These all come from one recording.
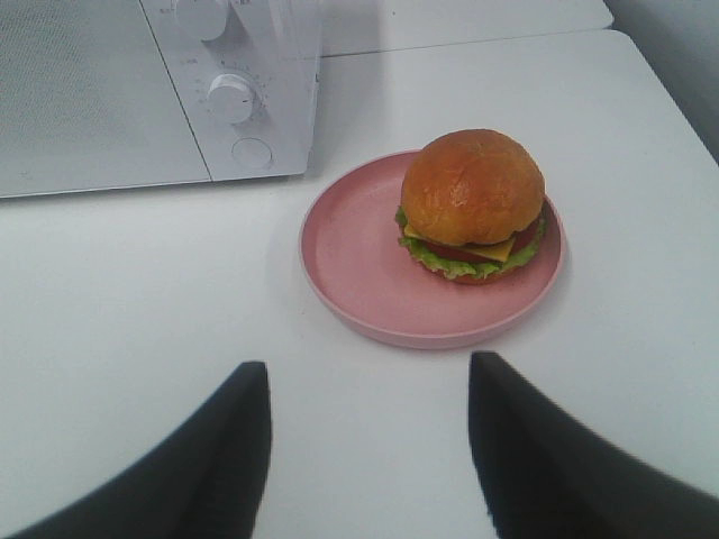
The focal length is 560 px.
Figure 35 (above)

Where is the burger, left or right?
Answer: right
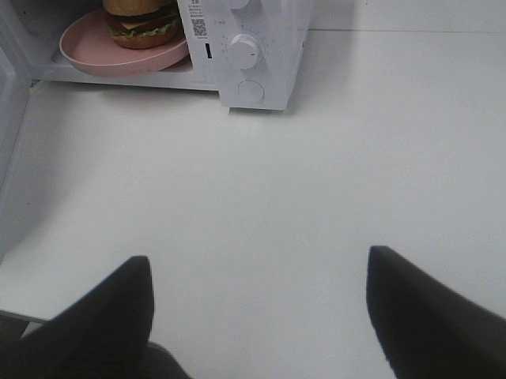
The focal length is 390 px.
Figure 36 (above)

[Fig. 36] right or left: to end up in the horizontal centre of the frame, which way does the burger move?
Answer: right
